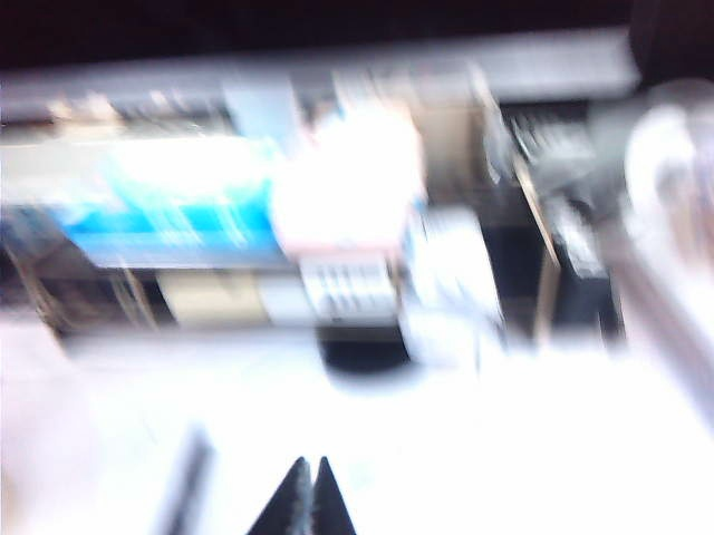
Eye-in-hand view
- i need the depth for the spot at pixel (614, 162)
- 51.9 cm
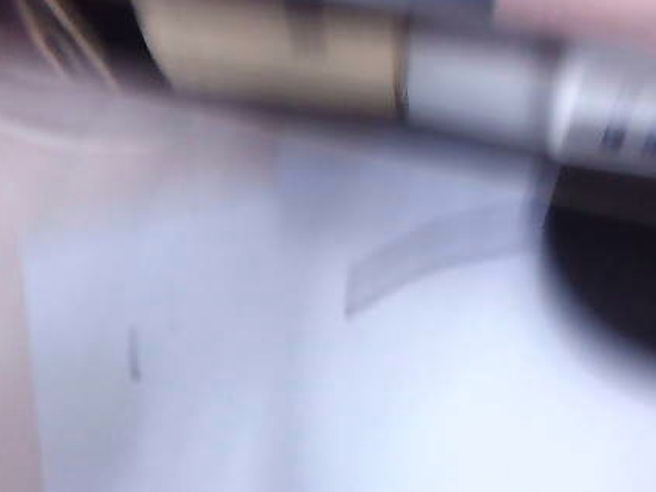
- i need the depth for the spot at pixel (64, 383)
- 26.0 cm
